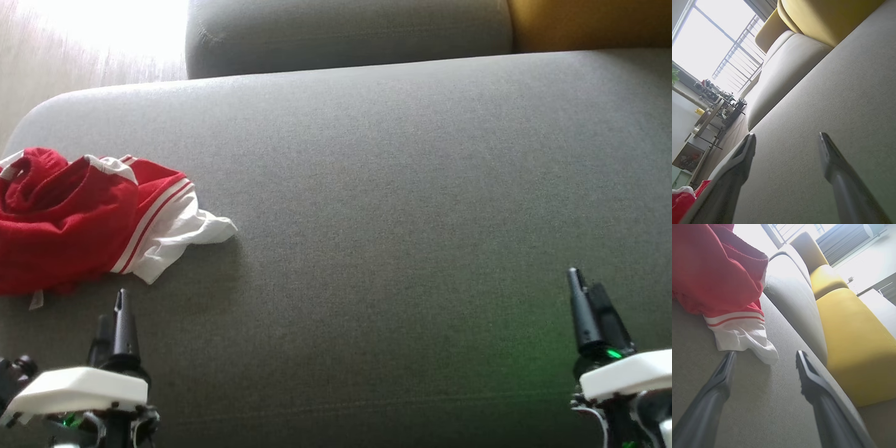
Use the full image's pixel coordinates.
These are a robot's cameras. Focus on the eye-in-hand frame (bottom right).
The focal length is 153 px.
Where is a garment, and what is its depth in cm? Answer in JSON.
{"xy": [700, 273], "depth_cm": 16.8}
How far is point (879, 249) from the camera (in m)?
2.10
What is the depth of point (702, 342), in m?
0.20
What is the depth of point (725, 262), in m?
0.17
